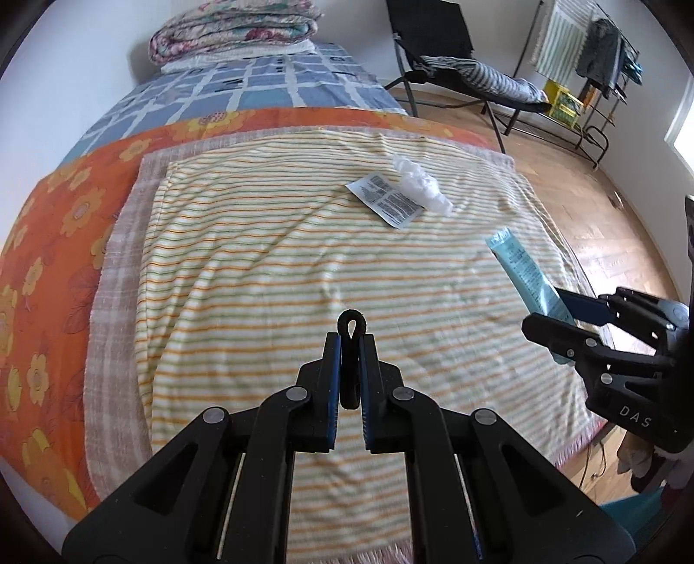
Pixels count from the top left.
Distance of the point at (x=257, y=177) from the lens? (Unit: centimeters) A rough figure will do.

The depth is 28 cm.

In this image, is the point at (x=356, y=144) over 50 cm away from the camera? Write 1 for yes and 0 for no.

0

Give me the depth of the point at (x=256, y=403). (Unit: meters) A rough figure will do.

0.17 m from the camera.

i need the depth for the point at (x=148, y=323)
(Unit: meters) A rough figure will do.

0.18 m.

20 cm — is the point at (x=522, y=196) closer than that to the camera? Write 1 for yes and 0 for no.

0

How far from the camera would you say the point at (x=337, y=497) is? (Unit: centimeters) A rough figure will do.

Maybe 14 cm.

